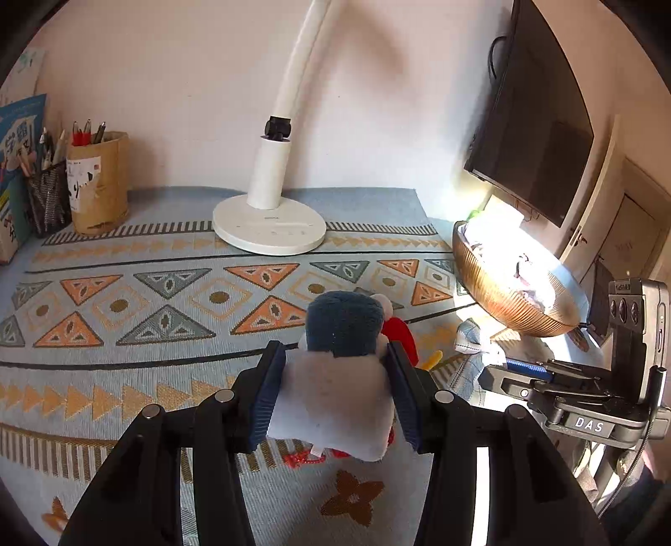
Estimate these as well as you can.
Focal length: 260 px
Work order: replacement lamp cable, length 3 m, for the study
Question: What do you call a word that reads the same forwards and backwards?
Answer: A palindrome

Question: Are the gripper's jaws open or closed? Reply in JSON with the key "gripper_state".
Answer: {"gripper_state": "open"}

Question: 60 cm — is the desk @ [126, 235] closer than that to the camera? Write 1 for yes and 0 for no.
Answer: 1

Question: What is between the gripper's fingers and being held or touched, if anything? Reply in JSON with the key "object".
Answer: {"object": "white plush toy"}

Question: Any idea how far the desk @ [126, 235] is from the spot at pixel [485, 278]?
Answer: In the real scene, the desk @ [126, 235] and the spot at pixel [485, 278] are separated by 44.2 cm, point to point.

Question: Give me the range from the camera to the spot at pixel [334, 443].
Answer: Measured from the camera, the spot at pixel [334, 443] is 8.8 cm away.

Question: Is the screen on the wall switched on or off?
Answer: The screen looks switched off, as it is dark.

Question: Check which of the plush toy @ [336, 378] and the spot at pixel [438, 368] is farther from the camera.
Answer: Between the plush toy @ [336, 378] and the spot at pixel [438, 368], the more distant from the lens is the spot at pixel [438, 368].

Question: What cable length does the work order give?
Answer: 3 m

